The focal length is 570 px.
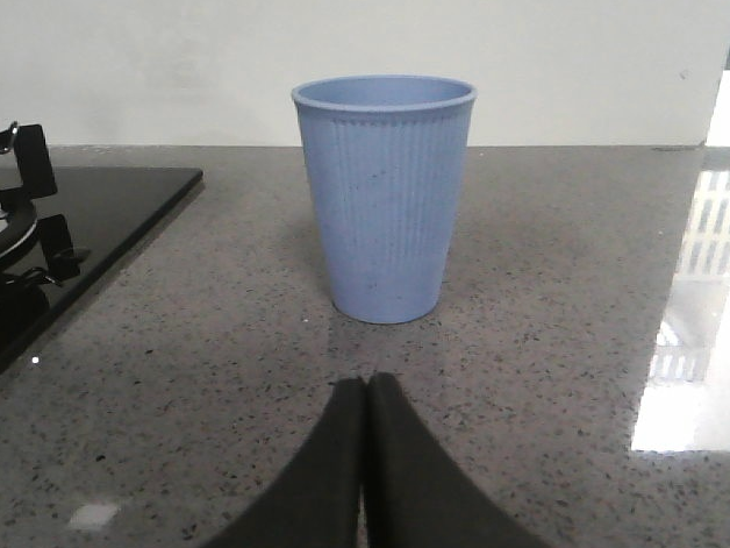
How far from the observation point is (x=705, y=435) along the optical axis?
0.704 feet

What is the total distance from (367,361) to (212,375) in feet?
0.22

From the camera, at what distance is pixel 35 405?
0.756ft

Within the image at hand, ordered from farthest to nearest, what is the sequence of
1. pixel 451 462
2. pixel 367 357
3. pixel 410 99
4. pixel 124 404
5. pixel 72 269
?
pixel 72 269 > pixel 410 99 > pixel 367 357 > pixel 124 404 > pixel 451 462

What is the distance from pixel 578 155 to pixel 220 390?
416mm

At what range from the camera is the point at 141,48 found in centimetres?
52.8

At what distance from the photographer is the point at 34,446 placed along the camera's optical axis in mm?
211

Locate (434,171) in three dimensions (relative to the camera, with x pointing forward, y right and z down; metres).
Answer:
(0.239, 0.029, -0.043)

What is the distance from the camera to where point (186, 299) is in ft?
0.99

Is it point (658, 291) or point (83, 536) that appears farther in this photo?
point (658, 291)

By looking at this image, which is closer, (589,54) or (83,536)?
(83,536)

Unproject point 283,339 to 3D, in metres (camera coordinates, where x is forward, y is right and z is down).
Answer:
(0.270, -0.039, 0.031)

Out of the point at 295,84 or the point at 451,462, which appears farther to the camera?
the point at 295,84

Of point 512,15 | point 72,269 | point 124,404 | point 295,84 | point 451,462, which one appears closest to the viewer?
point 451,462

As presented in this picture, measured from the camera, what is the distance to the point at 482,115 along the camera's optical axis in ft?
1.80

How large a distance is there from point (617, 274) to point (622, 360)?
8.7 cm

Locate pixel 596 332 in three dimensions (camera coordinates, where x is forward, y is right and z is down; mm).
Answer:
(274, 110, 28)

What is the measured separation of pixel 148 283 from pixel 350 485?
0.903 feet

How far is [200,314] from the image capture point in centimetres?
28.9

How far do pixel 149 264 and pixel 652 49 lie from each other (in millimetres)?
463

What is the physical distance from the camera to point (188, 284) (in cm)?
31.8

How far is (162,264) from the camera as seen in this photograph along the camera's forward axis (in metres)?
0.34

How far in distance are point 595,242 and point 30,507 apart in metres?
0.32
